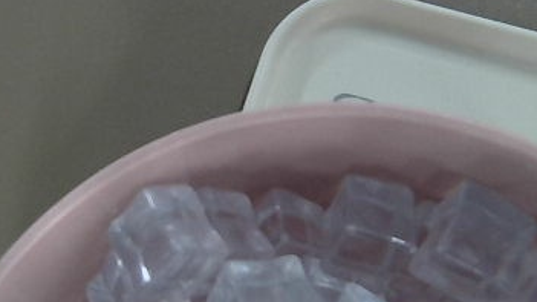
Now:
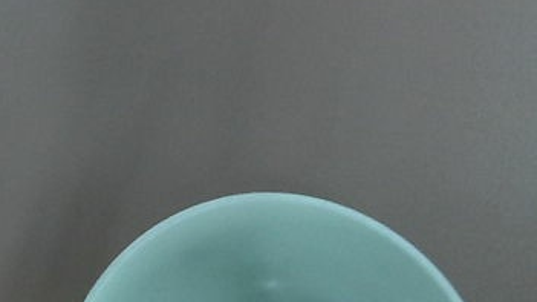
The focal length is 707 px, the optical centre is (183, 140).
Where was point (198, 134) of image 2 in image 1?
out of view
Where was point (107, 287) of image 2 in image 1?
out of view
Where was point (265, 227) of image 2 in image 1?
out of view
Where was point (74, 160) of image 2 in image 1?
out of view
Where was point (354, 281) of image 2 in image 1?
out of view
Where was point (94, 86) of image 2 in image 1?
out of view
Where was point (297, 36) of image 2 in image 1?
out of view
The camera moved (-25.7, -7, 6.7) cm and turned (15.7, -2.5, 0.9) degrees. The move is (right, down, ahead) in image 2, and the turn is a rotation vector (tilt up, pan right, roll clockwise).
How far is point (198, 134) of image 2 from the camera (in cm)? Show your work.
In image 1: out of view, so can't triangulate
Depth by eye ≈ 31.8 cm
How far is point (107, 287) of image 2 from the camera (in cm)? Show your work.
In image 1: out of view, so can't triangulate
Depth by eye ≈ 23.8 cm
